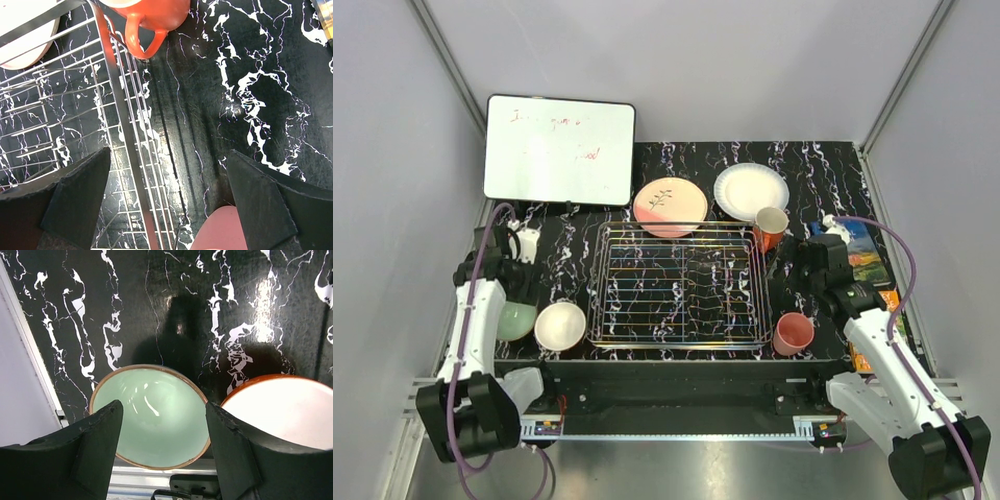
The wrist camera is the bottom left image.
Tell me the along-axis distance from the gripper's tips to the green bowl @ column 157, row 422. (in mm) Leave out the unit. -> 28
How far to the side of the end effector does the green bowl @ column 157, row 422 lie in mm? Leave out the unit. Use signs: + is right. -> -10
